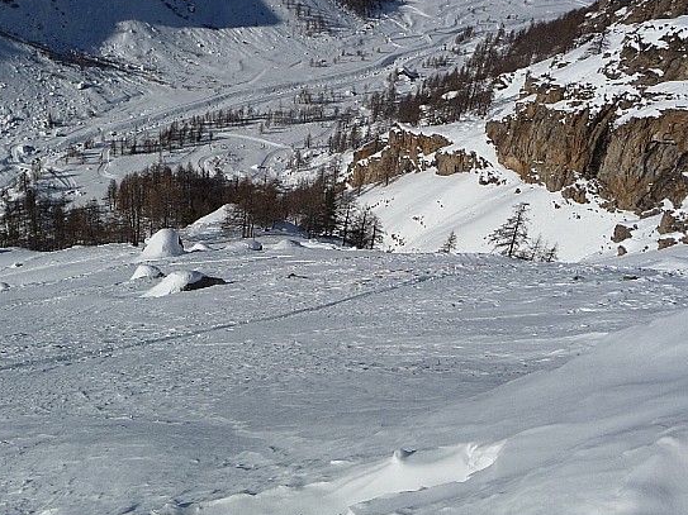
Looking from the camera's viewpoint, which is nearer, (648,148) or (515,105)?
(648,148)

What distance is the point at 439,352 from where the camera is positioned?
11.7m

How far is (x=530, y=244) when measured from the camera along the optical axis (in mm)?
47552

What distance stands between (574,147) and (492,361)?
45.5 meters

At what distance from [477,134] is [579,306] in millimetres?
55201

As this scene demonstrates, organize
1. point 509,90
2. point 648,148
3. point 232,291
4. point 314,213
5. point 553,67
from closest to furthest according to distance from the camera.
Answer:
point 232,291, point 648,148, point 314,213, point 553,67, point 509,90

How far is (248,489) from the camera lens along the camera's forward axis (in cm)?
614

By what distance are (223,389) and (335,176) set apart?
222 ft

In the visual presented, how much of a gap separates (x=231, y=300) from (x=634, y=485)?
16872mm

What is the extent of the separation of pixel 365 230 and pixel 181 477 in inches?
2001

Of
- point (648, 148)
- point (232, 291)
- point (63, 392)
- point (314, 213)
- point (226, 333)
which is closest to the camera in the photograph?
point (63, 392)

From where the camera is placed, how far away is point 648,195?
147 ft

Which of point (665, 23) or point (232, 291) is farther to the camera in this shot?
point (665, 23)

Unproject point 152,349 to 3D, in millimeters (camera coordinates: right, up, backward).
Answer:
(-4675, -2255, -13911)

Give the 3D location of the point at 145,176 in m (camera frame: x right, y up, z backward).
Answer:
(-24.13, 9.81, -68.40)

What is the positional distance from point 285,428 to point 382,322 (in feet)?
23.9

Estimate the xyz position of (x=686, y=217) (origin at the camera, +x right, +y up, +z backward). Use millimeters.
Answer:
(22221, 2698, -40181)

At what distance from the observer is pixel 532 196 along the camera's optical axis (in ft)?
175

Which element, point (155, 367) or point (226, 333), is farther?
point (226, 333)

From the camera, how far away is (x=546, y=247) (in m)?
47.1

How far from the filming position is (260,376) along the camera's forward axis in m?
11.2

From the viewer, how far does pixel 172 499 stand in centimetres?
611

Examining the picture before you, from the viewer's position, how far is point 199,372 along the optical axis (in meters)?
11.7
